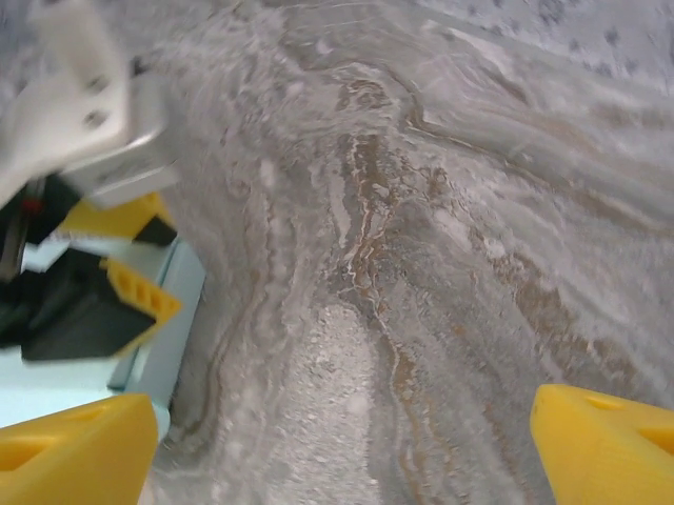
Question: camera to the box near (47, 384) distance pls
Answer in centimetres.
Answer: 20.5 cm.

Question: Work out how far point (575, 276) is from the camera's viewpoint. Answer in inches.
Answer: 10.1 in.

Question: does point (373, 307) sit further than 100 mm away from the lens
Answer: Yep.

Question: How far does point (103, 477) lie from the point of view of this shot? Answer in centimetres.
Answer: 7.5 cm.

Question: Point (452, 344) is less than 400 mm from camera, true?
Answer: Yep.

